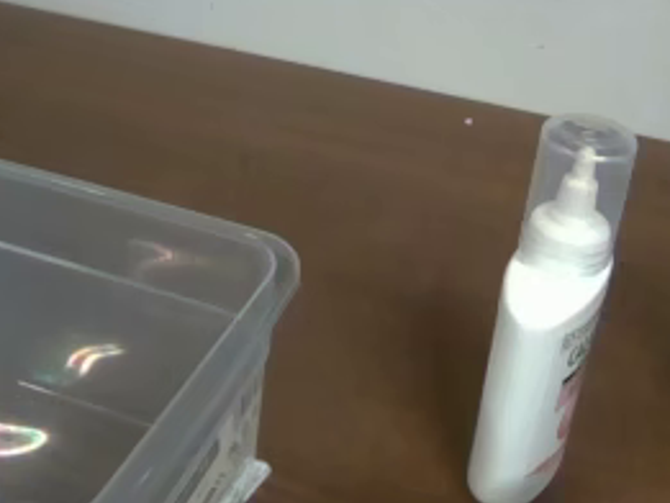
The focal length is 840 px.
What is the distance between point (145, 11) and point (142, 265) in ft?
1.486

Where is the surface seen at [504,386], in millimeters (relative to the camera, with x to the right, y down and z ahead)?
(57, 45, 283)

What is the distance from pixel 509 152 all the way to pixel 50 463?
0.355m

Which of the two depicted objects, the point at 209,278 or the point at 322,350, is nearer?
the point at 209,278

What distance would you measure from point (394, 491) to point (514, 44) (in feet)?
1.256

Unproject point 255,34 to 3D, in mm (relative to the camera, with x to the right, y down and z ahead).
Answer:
(-64, -176, 666)

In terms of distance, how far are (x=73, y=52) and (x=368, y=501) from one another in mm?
471

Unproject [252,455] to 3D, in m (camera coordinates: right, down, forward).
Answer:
(-0.029, 0.073, 0.312)

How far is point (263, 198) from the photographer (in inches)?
19.30

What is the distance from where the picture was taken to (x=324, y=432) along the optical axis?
342 millimetres

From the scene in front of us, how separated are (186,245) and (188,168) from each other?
0.238 meters

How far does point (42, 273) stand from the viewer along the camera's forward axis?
31.7 centimetres

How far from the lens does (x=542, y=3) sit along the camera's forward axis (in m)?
0.573

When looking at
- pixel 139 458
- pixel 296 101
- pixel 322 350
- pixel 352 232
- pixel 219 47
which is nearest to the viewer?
pixel 139 458

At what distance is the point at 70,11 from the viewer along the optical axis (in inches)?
28.18

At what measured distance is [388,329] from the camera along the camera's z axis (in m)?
0.397

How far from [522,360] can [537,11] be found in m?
0.379

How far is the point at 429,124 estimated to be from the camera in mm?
589

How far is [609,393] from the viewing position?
36.9cm

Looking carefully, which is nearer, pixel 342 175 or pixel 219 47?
pixel 342 175

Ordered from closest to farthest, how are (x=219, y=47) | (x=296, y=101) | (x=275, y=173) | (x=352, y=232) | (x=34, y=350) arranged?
(x=34, y=350)
(x=352, y=232)
(x=275, y=173)
(x=296, y=101)
(x=219, y=47)

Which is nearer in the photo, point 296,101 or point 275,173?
point 275,173

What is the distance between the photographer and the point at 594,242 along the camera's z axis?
0.859ft
